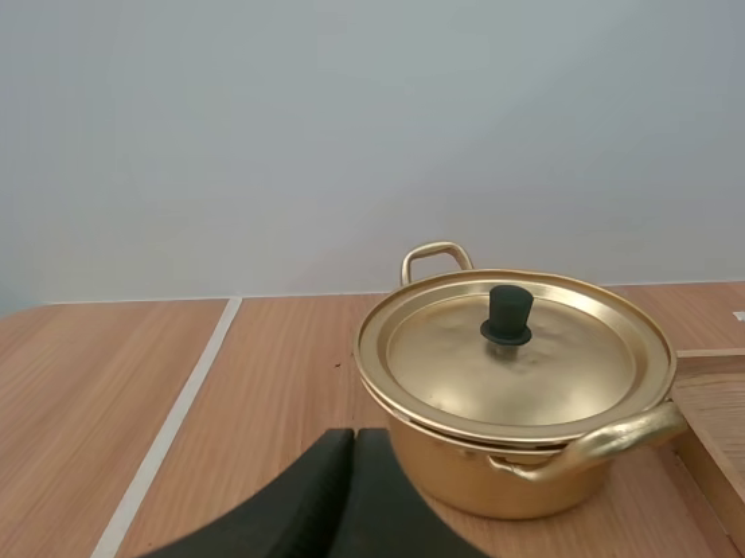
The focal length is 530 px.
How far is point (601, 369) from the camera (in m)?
0.262
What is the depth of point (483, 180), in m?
0.444
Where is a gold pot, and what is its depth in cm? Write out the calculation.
Pixel: (515, 379)
Opposite edges: (355, 345), (665, 439)
Apparent size = √((665 − 355)² + (439 − 345)²) = 324 px
True size ≈ 15.9 cm
Distance = focal length × true size / apparent size = 530 × 15.9 / 324 = 26.0 cm
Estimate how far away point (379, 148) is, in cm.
42.7
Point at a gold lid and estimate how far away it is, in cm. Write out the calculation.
Pixel: (596, 366)
Opposite edges: (356, 341), (673, 376)
Apparent size = √((673 − 356)² + (376 − 341)²) = 319 px
True size ≈ 16.3 cm
Distance = focal length × true size / apparent size = 530 × 16.3 / 319 = 27.1 cm
